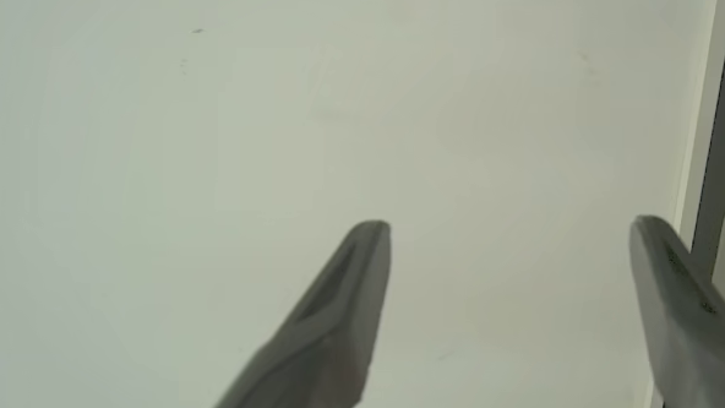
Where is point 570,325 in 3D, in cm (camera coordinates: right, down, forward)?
(24.8, 14.9, 69.3)

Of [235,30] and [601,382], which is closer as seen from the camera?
[235,30]

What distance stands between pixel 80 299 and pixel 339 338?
626 millimetres

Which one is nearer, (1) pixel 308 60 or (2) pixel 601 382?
(1) pixel 308 60

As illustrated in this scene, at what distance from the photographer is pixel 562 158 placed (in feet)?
2.03

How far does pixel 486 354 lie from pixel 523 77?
0.33m

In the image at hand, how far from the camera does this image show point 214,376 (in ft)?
2.27

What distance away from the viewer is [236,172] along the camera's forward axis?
61.6 cm

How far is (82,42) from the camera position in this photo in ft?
1.88

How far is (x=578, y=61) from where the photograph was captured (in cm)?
58.1

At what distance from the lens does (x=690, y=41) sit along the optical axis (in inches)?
22.54

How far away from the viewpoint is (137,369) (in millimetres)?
690

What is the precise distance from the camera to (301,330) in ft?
0.30

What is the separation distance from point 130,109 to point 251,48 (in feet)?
0.38

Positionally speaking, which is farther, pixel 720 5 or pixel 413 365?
pixel 413 365

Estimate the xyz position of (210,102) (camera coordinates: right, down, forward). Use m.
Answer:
(-0.130, -0.090, 0.593)

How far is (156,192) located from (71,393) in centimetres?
24.1

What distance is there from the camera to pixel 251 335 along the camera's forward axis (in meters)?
0.68

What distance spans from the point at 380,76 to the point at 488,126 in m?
0.12

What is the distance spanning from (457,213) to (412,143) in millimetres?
91

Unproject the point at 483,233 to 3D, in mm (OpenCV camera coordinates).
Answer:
(129, 32, 645)
